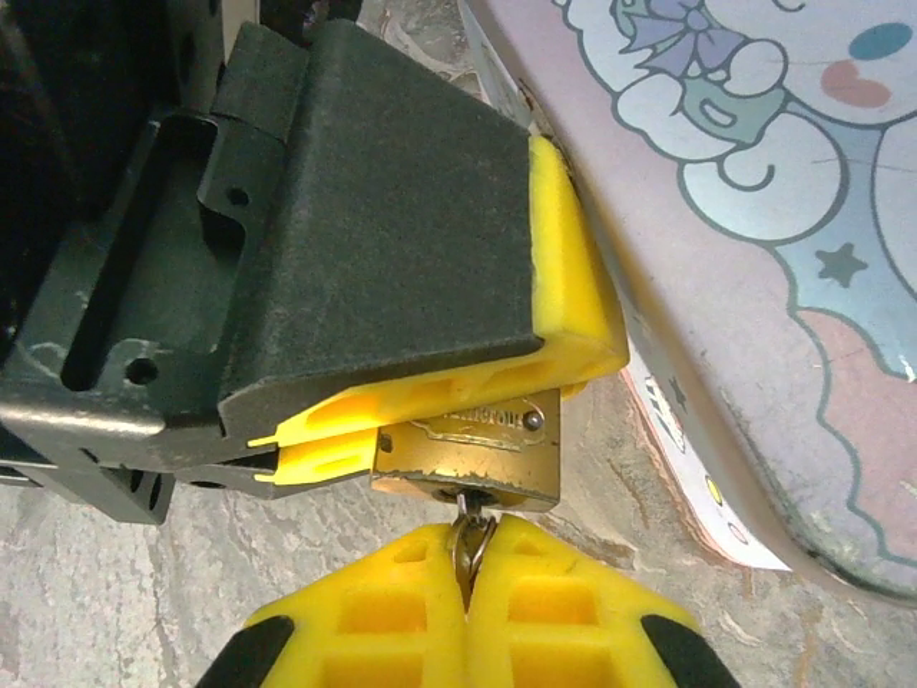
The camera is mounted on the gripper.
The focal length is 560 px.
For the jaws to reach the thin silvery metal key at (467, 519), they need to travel 0.000 metres right, 0.009 metres up and 0.001 metres back.
